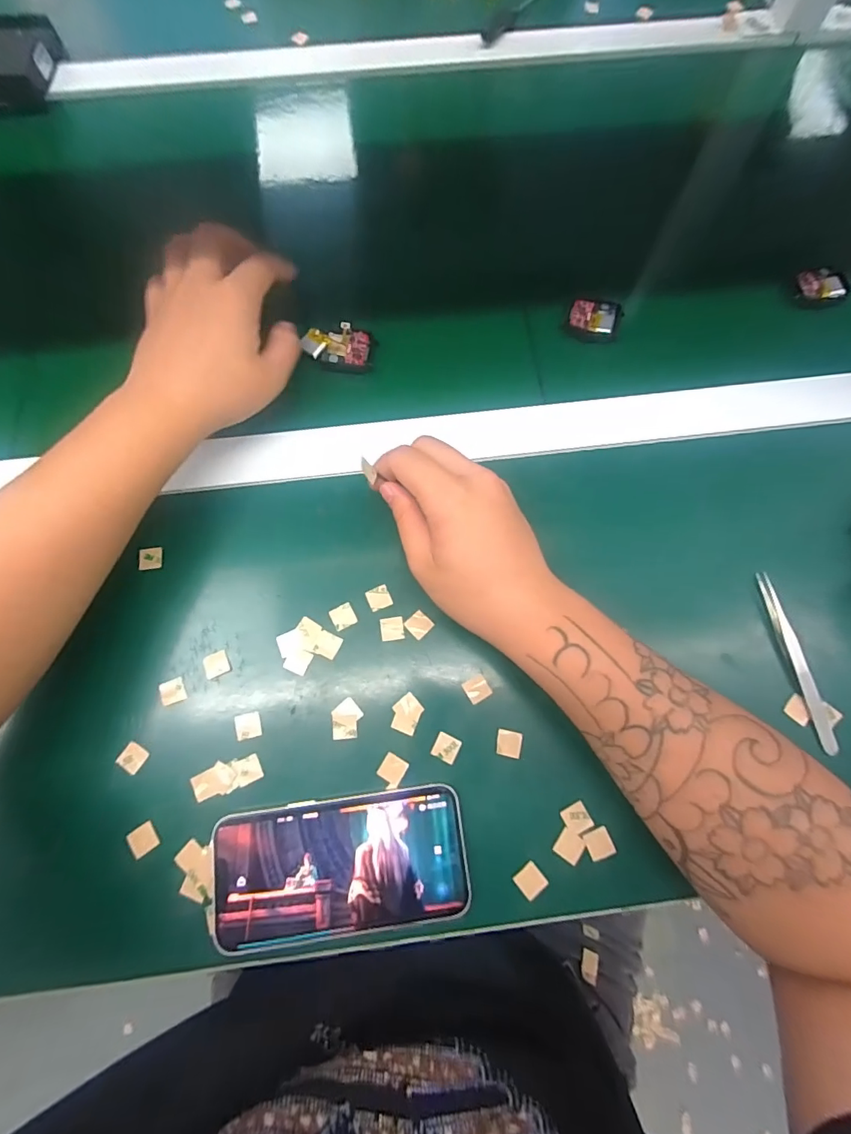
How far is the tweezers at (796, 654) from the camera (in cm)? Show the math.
Edge pixels: (757, 573), (838, 754)
Physical size parallel to the image plane: about 13.1 cm
Apparent size = sqrt((838 - 757)^2 + (754 - 573)^2) = 198 px
Focal length: about 470 px
Depth = focal length * physical size / apparent size = 470 * 13.1 / 198 = 31.1 cm
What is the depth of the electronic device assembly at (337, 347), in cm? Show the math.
Edge pixels: (301, 339), (372, 353)
Physical size parallel to the image plane: about 5.7 cm
Apparent size = sqrt((372 - 301)^2 + (353 - 339)^2) = 72 px
Depth = focal length * physical size / apparent size = 470 * 5.7 / 72 = 37.2 cm
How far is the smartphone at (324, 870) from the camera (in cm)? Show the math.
Edge pixels: (212, 891), (466, 855)
Physical size parallel to the image plane: about 15.0 cm
Apparent size = sqrt((466 - 212)^2 + (891 - 855)^2) = 257 px
Depth = focal length * physical size / apparent size = 470 * 15.0 / 257 = 27.4 cm
